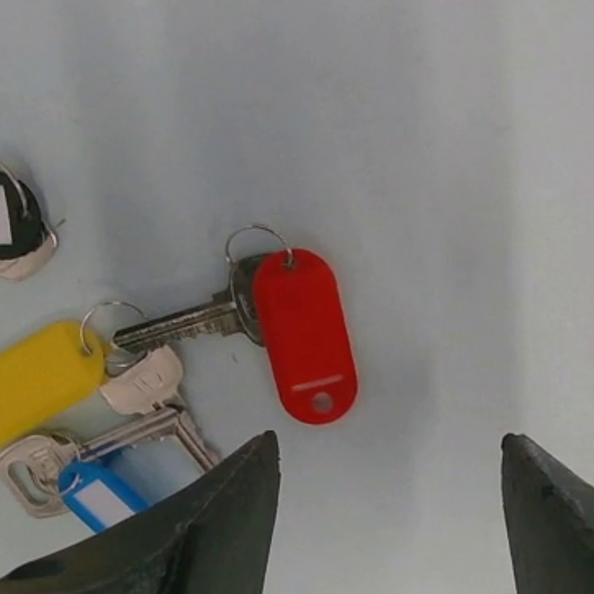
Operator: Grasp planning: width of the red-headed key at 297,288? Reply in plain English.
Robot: The width of the red-headed key at 297,288 is 2.2 cm.
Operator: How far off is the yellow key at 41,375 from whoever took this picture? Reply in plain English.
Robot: The distance from the camera to the yellow key at 41,375 is 16.7 cm.
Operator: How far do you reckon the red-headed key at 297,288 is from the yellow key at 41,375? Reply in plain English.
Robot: The red-headed key at 297,288 and the yellow key at 41,375 are 7.1 cm apart.
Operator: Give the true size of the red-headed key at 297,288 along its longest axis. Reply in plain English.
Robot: The physical length of the red-headed key at 297,288 comes to roughly 4.8 cm.
